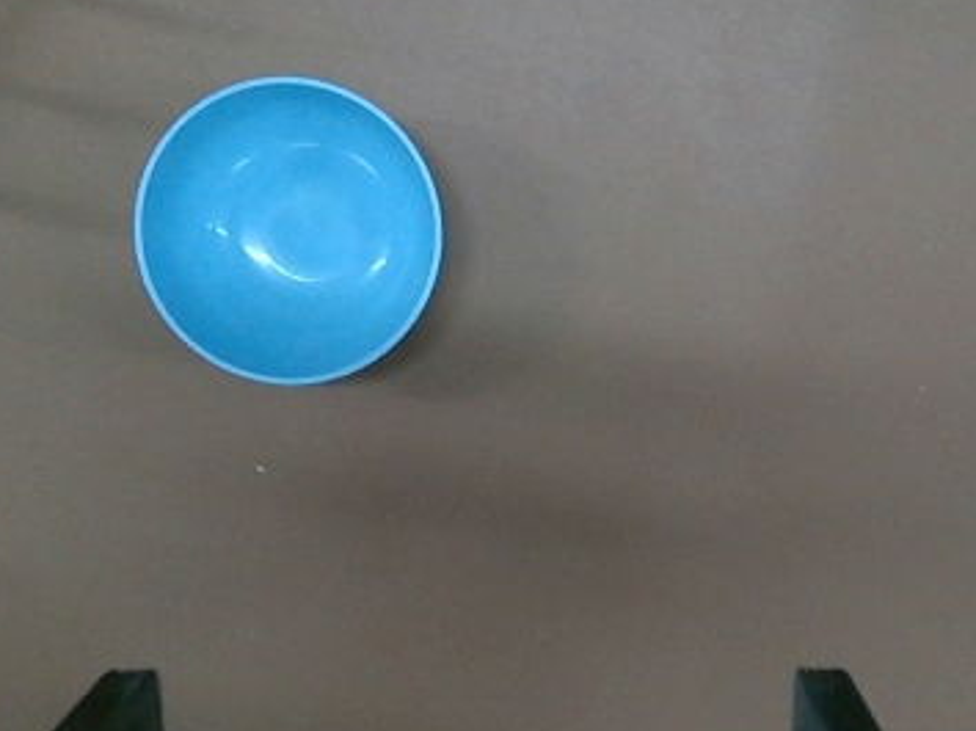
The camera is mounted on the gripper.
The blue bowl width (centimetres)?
Approx. 13.4 cm
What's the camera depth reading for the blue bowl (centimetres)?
Approx. 49.9 cm
